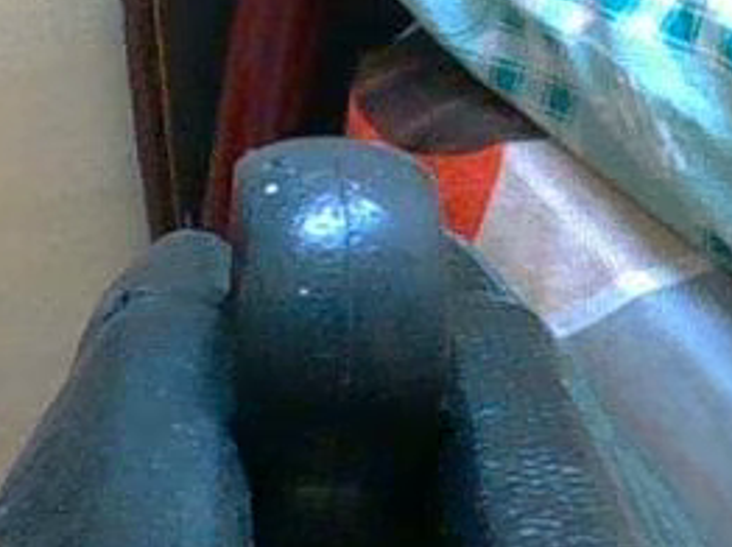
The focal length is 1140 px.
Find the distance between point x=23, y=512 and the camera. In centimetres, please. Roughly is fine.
It's about 6 centimetres away.
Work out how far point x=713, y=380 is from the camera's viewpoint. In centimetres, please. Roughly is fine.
It's roughly 40 centimetres from the lens.
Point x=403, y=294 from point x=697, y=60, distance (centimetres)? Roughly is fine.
35 centimetres
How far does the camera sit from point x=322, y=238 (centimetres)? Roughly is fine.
The camera is 7 centimetres from point x=322, y=238.
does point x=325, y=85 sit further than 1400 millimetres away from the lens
No
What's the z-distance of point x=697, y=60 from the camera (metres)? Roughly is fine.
Maybe 0.40 metres.
